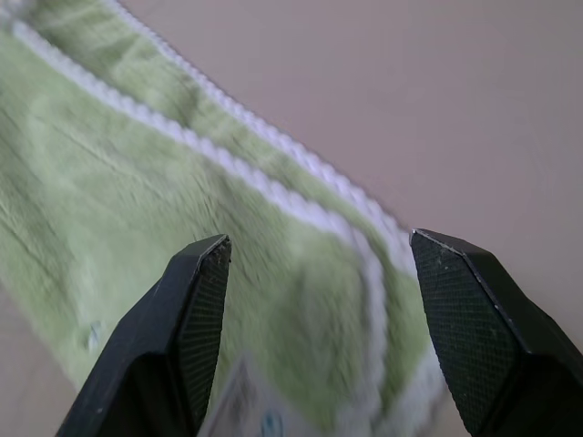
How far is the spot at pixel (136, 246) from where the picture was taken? Depth: 140 millimeters.
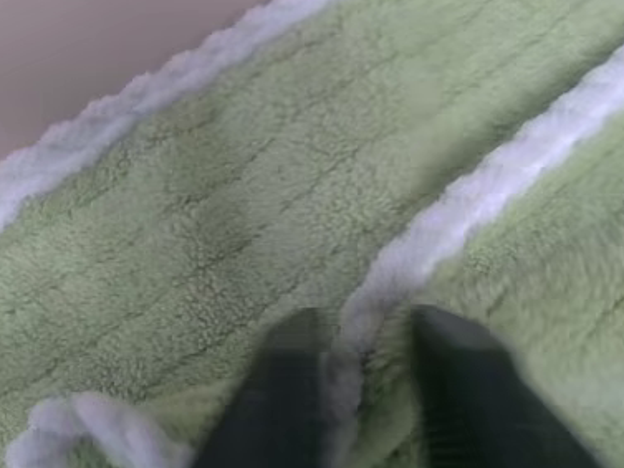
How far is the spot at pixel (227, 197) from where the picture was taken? Depth: 123 millimeters.
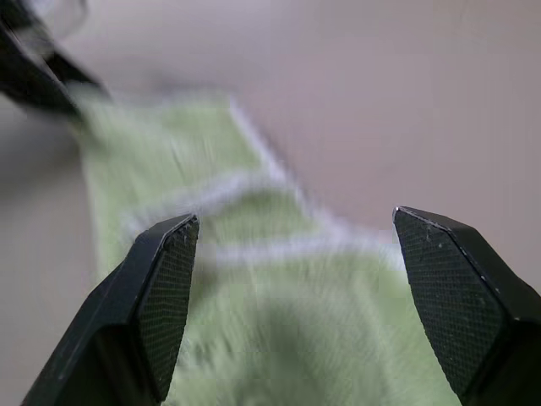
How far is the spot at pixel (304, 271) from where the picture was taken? Depth: 156 millimeters.
